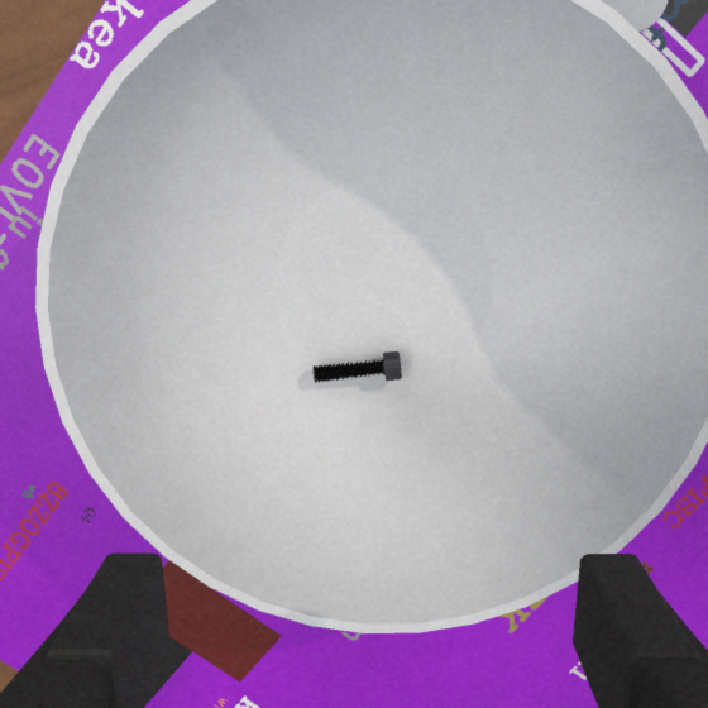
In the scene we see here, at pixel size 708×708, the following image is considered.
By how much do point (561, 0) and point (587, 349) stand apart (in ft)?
0.33

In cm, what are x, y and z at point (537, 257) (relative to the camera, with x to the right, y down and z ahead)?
(5.7, -3.0, 22.4)

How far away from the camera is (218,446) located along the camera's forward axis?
0.22m

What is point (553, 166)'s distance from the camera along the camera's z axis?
20.7cm

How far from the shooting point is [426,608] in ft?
0.67

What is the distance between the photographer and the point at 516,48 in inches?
7.19

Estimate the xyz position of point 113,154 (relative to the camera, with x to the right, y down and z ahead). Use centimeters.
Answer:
(-6.0, -4.9, 17.9)

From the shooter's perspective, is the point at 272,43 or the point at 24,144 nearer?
the point at 272,43

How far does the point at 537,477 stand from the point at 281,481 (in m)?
0.08

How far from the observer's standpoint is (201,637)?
0.894 feet

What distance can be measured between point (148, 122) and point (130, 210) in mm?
26

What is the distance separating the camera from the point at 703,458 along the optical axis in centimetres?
25.0

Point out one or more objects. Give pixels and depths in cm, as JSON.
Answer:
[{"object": "bolt", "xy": [362, 368], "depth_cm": 23.2}, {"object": "bowl", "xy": [366, 240], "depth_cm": 22.7}]

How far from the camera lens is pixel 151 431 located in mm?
209

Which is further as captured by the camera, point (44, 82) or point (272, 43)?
point (44, 82)

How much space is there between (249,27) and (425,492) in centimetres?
14.4

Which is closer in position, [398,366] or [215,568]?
[215,568]

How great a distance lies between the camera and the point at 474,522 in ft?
0.73
